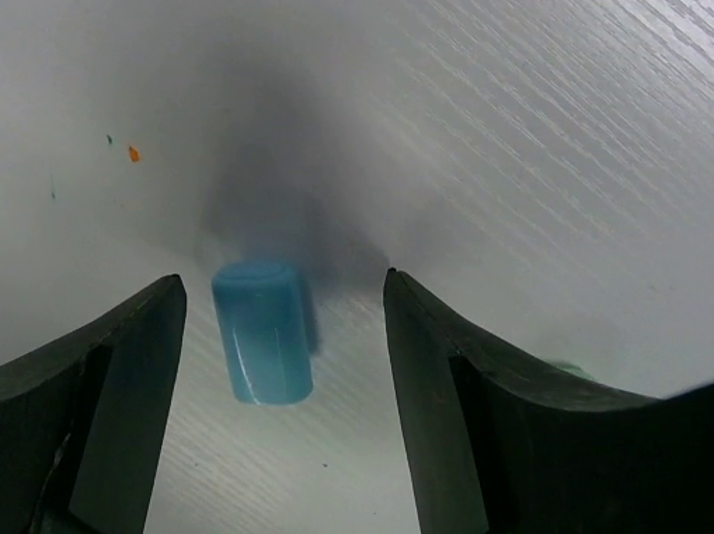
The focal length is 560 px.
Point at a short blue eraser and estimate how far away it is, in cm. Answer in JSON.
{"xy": [258, 297], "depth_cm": 14.3}
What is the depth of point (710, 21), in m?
0.121
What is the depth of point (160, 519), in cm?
20.4
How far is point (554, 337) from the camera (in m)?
0.153
